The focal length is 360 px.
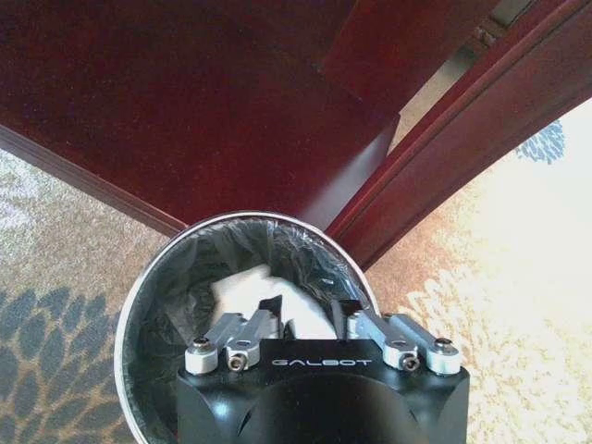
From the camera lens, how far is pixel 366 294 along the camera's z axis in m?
0.361

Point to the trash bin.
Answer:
[153, 296]
